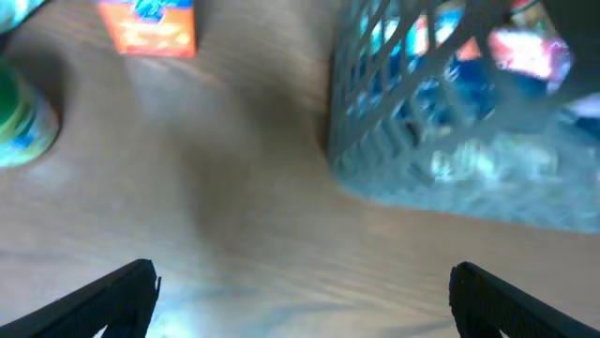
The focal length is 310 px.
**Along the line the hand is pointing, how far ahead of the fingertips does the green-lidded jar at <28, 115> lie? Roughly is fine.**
14 cm

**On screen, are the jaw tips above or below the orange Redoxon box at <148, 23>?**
below

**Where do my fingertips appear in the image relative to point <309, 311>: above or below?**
above

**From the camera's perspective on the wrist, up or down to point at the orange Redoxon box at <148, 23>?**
up

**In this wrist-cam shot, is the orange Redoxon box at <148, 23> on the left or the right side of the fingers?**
left

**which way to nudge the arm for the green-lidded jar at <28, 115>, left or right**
left

